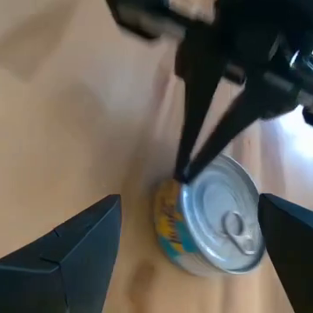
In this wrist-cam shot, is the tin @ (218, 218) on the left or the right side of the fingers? right
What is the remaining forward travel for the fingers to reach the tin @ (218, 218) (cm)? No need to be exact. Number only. 7
